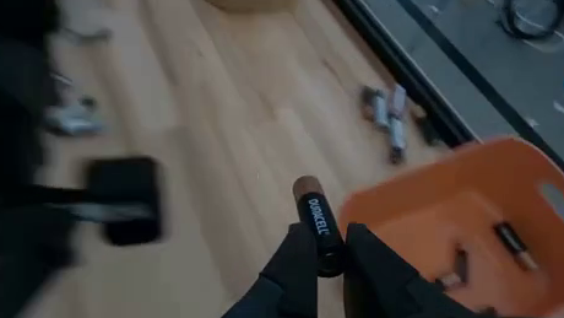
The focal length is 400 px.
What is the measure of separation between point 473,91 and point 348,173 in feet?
4.861

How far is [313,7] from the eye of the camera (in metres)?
0.543

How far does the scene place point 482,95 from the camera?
1.658 metres

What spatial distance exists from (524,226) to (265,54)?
331 mm

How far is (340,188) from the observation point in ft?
1.300

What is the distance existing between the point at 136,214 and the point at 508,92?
5.962 feet

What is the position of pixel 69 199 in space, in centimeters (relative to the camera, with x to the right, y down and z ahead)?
(-10.6, 2.0, 19.7)

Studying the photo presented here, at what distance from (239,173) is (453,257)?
8.46 inches

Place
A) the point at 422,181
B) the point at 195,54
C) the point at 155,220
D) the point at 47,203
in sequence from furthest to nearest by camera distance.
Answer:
the point at 195,54, the point at 422,181, the point at 155,220, the point at 47,203

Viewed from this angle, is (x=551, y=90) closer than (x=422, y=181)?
No

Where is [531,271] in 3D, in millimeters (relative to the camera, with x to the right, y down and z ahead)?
(226, 102, 357)

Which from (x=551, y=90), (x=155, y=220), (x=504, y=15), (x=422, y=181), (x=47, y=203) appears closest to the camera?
(x=47, y=203)

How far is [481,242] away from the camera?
373mm

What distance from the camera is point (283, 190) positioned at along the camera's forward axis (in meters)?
0.390

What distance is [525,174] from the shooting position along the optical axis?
0.352 metres

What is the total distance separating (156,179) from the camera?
7.68 inches

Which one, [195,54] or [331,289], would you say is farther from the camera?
[195,54]

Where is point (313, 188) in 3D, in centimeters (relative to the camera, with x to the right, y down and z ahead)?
(0.9, 0.9, 11.9)

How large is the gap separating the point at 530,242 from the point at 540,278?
0.032 metres

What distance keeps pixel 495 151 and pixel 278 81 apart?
0.783 feet

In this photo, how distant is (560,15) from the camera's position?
67.74 inches

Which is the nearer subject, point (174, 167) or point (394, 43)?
point (174, 167)

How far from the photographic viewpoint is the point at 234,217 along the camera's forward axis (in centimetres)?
37.0
